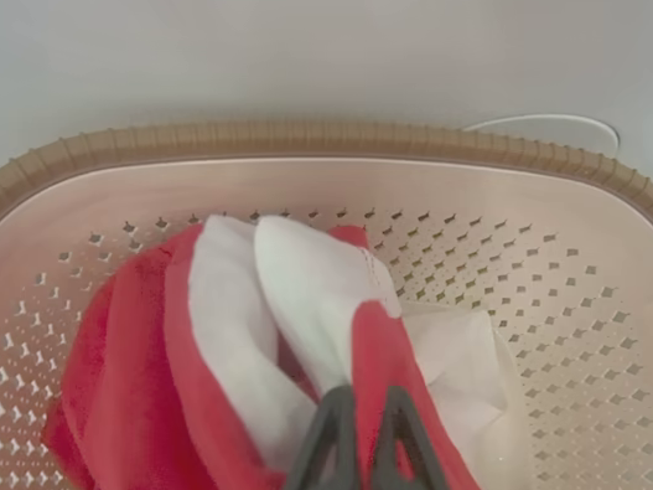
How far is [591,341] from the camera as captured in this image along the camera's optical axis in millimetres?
261

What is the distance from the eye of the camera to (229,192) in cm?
22.2

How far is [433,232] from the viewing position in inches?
9.87

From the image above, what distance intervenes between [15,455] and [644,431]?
24.4 centimetres

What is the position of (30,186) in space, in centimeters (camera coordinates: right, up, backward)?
(-9.6, 1.8, -20.4)

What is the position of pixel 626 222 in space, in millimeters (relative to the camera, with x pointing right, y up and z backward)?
(114, 8, -224)

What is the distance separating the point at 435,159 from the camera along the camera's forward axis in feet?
0.71

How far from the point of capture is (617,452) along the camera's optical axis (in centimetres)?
25.0

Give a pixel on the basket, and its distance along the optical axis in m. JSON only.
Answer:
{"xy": [316, 137], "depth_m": 0.211}

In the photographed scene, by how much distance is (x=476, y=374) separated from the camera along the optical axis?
0.31 metres

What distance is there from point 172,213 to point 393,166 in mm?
81

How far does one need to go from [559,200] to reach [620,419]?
10.4cm

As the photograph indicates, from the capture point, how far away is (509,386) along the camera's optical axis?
30.9 centimetres

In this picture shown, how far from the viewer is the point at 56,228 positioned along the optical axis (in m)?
0.21

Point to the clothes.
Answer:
(154, 429)
